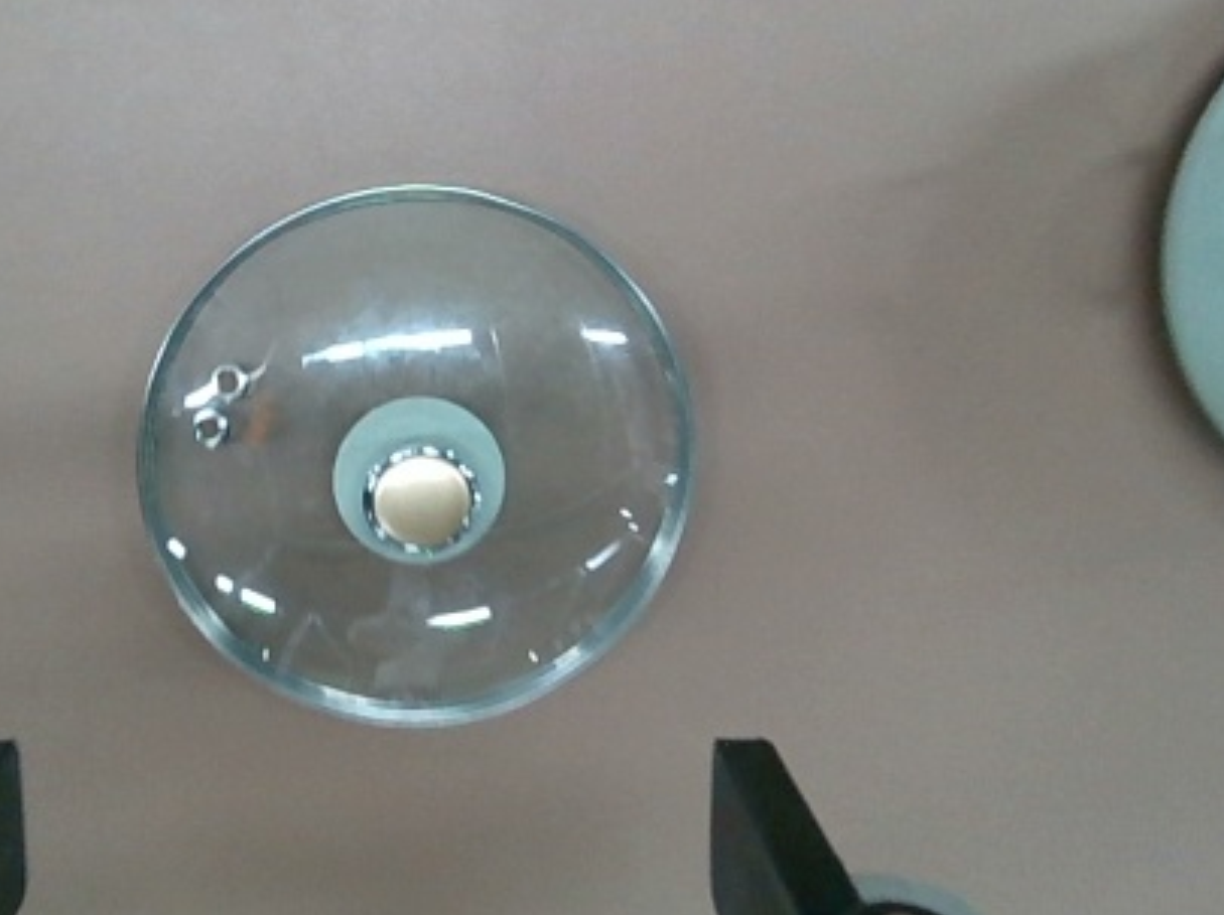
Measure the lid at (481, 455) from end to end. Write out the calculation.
Real size ≈ 23.7 cm
Endpoints: (140, 455), (690, 455)
Size in the image = 690 - 140 = 550 px
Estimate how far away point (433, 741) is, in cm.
52.3
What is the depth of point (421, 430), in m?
0.46
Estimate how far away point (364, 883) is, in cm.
53.0
